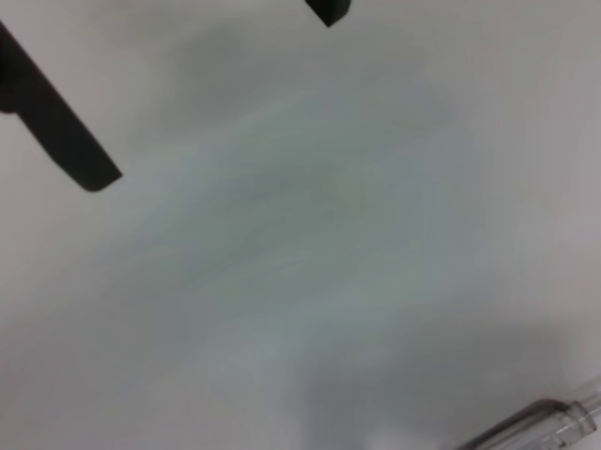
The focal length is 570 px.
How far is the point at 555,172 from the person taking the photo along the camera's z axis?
210mm

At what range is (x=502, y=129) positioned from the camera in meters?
0.216

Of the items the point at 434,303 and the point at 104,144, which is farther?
the point at 104,144

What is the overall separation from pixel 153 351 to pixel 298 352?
5.6 centimetres

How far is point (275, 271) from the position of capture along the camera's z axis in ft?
0.712

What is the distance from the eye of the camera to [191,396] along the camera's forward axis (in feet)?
0.694

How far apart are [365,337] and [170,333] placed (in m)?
0.074

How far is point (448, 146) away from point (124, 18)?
152 millimetres

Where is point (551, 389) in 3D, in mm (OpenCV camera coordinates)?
(82, 55, 193)

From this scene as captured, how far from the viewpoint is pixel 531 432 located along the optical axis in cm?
18.9

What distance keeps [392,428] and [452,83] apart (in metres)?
0.131

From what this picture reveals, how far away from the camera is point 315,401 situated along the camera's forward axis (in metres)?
0.204

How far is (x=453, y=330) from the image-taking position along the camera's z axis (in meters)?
0.203

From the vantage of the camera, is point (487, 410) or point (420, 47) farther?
point (420, 47)

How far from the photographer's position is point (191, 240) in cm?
22.5

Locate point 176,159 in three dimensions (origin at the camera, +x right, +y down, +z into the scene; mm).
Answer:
(-54, -27, 234)

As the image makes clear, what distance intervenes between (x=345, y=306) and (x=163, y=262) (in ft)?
0.241

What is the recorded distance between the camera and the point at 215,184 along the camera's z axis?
229 mm

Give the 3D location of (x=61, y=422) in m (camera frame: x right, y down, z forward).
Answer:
(-0.092, 0.074, 0.217)
